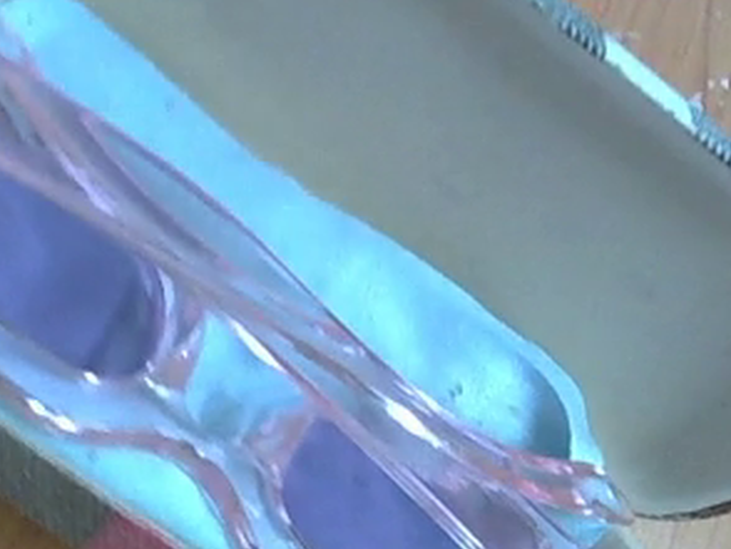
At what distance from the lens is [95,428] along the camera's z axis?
0.119m

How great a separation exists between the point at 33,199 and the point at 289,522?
55 mm

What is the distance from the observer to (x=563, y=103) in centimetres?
14.2

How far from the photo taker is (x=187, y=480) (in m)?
0.123

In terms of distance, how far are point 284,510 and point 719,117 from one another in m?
0.184

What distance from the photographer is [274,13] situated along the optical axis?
0.465 ft

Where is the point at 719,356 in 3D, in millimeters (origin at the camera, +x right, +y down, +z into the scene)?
(53, 12, 153)

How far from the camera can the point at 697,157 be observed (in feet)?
0.463

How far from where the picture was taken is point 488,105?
14.4 cm

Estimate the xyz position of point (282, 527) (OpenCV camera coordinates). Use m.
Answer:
(-0.011, 0.033, 0.127)

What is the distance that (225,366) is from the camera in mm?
132

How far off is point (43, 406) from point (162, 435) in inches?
0.63

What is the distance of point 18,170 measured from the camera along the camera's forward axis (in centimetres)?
12.5

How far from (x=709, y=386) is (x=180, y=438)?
81mm

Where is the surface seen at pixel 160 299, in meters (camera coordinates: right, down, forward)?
(-0.028, 0.003, 0.130)

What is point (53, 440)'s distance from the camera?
115mm
